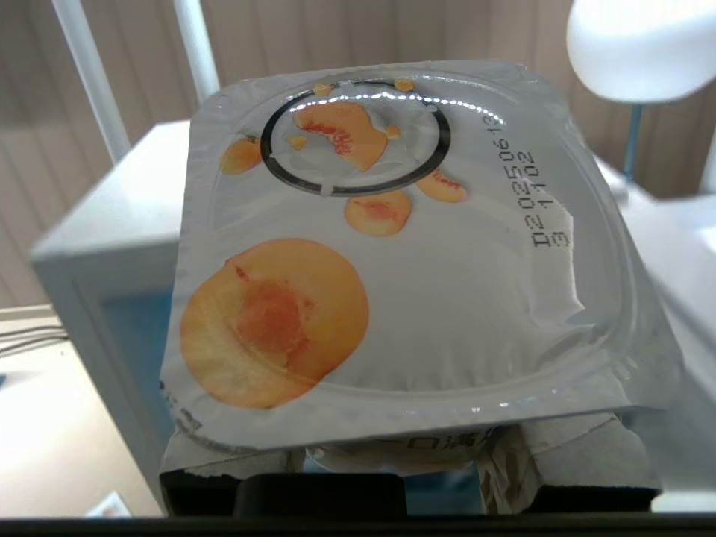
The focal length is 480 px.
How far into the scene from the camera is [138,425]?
38.7 cm

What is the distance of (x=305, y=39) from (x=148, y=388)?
639 millimetres

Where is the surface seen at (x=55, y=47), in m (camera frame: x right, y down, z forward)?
(-0.512, -0.374, 0.796)

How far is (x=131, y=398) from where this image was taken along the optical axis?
37.2 centimetres

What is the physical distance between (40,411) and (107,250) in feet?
2.325

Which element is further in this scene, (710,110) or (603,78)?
(710,110)

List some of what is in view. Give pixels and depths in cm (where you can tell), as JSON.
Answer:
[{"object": "mini fridge", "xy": [104, 245], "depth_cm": 30.4}, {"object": "cup", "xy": [424, 297]}]

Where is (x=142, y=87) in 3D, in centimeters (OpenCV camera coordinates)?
(-37.9, -31.8, 83.7)

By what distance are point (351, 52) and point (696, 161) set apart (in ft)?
2.235

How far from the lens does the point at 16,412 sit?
0.830m

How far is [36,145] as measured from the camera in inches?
34.75

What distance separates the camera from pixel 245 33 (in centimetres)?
79.5

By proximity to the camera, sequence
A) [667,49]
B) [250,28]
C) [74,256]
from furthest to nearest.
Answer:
[250,28] > [667,49] > [74,256]

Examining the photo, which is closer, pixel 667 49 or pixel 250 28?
pixel 667 49

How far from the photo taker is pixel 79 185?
0.932m

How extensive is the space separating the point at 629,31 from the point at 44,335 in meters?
1.165

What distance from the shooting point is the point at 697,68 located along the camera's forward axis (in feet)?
1.948

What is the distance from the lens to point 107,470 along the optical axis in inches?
27.84
